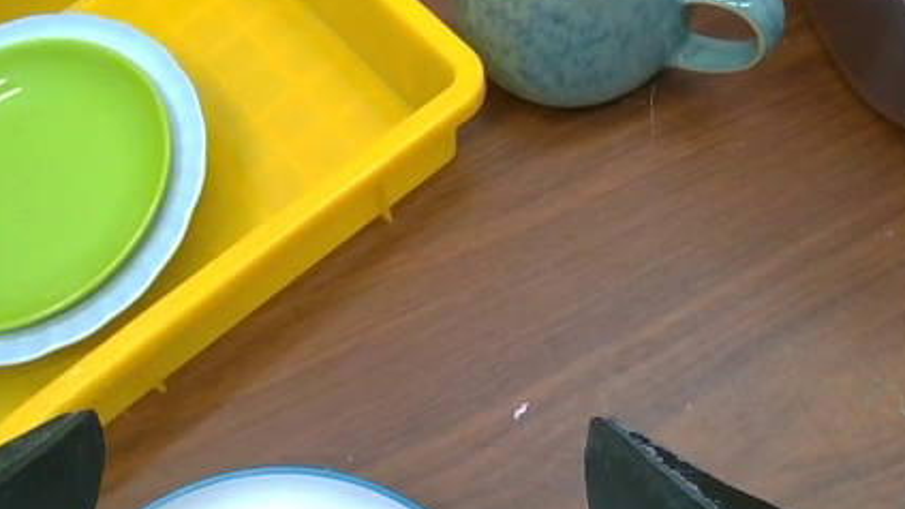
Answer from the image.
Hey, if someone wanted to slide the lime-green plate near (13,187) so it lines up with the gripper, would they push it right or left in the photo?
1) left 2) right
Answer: 2)
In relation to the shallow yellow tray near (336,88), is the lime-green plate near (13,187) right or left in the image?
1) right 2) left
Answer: 2)
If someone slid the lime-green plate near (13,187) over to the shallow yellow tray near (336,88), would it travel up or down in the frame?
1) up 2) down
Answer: 1)
